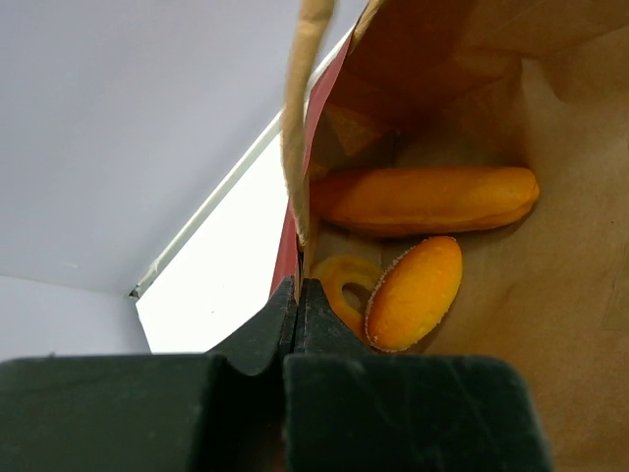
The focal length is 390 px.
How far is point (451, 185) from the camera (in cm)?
32.5
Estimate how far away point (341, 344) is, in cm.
8.3
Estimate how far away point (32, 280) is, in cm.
54.9
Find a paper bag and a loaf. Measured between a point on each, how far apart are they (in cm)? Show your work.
Paper bag: pixel (514, 83), depth ≈ 29.5 cm
Loaf: pixel (430, 201), depth ≈ 33.2 cm
Gap in the image plane ≈ 10.3 cm
Depth gap = 33.2 - 29.5 = 3.7 cm
Straight-line distance = √(gap in the image plane² + depth gap²) = √(10.3² + 3.7²) = 10.9 cm
